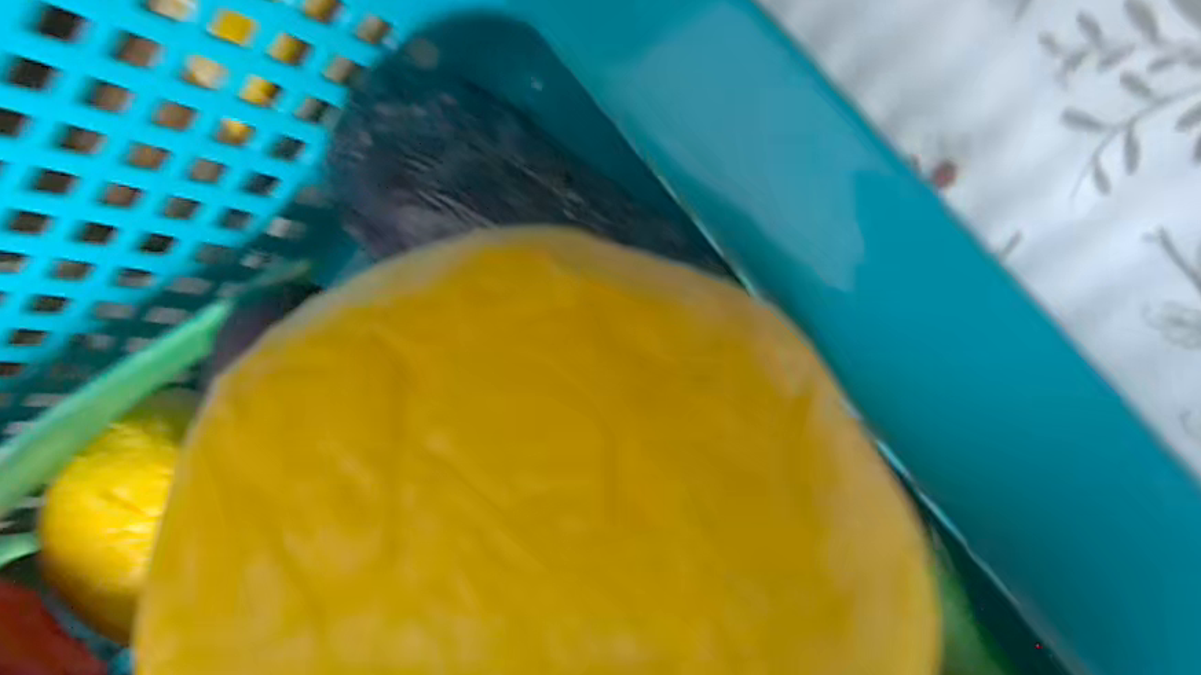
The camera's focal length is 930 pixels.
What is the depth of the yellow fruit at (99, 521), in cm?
19.4
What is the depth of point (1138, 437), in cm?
9.6
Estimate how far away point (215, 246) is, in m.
0.208
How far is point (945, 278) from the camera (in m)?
0.102
